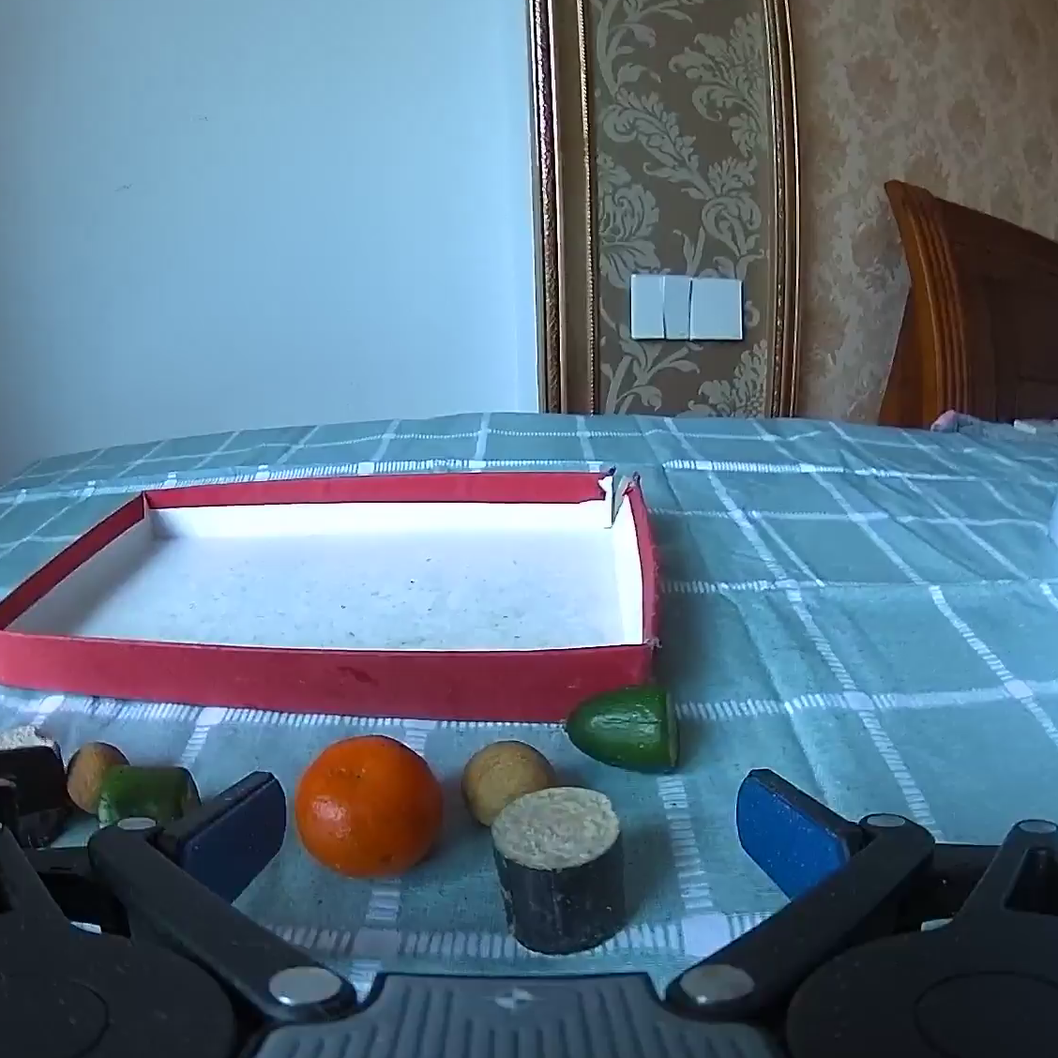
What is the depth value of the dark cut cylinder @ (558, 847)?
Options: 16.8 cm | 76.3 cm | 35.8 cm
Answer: 16.8 cm
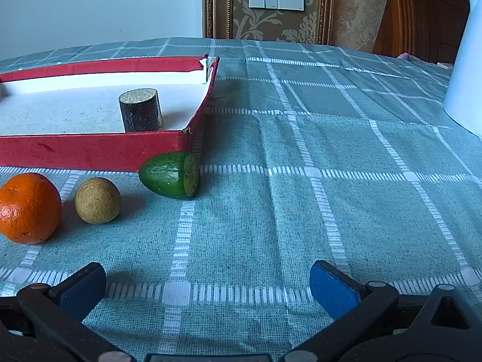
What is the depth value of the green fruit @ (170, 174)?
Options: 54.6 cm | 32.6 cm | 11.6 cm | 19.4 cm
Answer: 19.4 cm
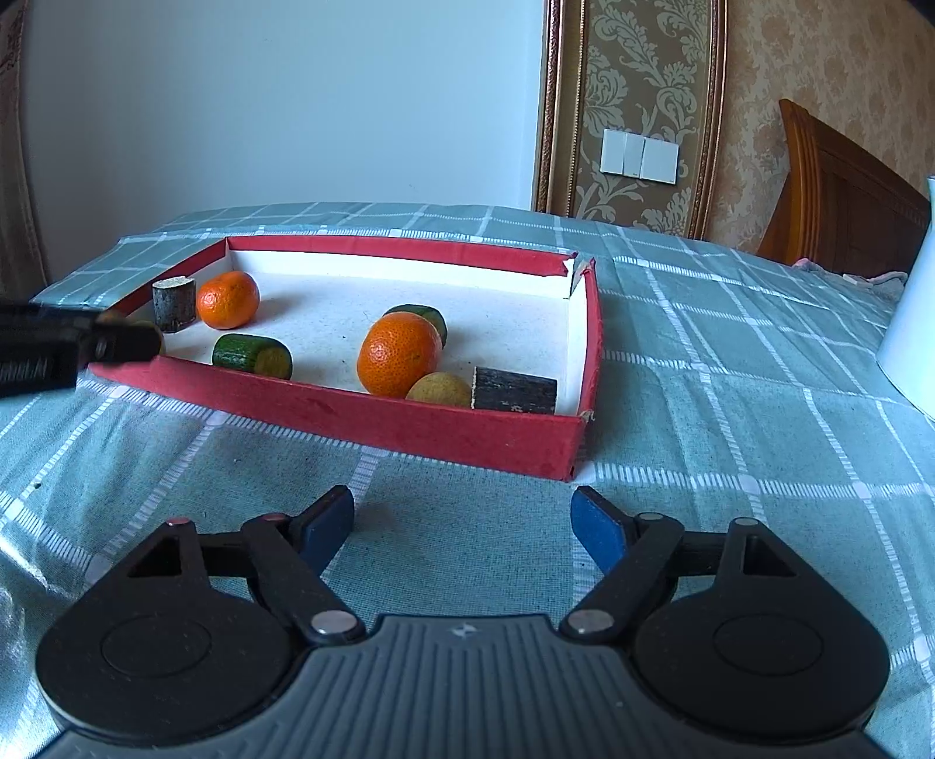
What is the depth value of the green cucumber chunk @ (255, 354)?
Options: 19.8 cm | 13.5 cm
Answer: 19.8 cm
